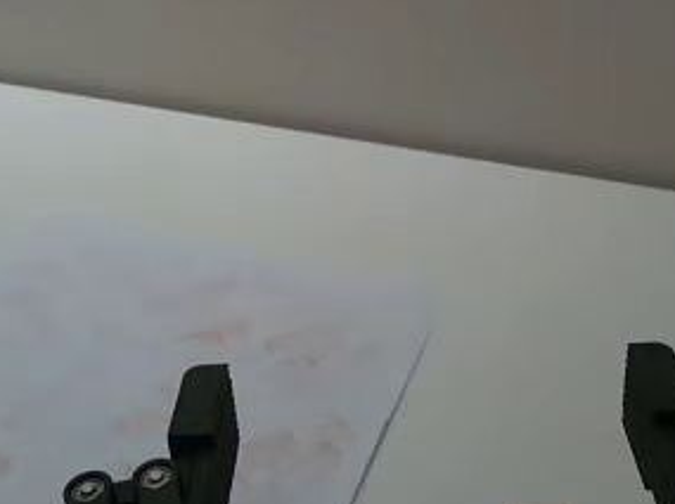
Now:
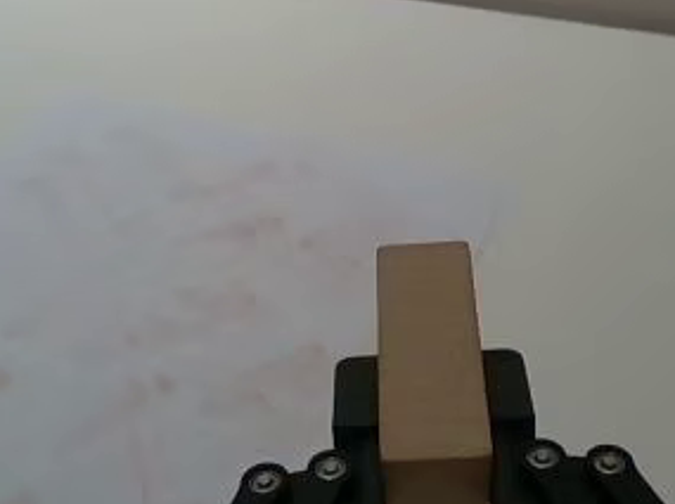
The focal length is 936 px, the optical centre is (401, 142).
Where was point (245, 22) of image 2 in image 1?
[201, 153]
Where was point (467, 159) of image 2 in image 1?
[405, 276]
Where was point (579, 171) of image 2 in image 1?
[499, 287]
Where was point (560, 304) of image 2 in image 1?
[488, 396]
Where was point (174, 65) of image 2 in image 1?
[138, 189]
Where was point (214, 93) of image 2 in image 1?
[177, 215]
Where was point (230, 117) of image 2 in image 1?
[193, 236]
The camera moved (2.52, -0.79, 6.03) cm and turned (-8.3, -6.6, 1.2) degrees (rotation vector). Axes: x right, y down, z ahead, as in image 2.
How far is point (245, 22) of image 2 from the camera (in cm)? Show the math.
Match in image 1: (201, 153)
Lens distortion: small
With the camera's turn undone = (201, 153) rotated by (8.3, 6.6, -1.2) degrees = (309, 21)
Disparity in x = 309 - 245 = 64 px
Pixels from centre = 309 - 401 = -92 px
Depth = (focal length * move right - pixels from centre * move ahead) / disparity = (936 * 2.52 - (-92) * 6.03) / 64 = (2358.72 - (-554.76)) / 64 = 2913.48 / 64 = 45.5 cm
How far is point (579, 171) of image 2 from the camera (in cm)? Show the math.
Match in image 1: (499, 287)
Lens distortion: small
With the camera's turn undone = (499, 287) rotated by (8.3, 6.6, -1.2) degrees = (610, 148)
Disparity in x = 610 - 579 = 31 px
Pixels from centre = 610 - 401 = 209 px
Depth = (focal length * move right - pixels from centre * move ahead) / disparity = (936 * 2.52 - 209 * 6.03) / 31 = (2358.72 - 1260.27) / 31 = 1098.45 / 31 = 35.4 cm
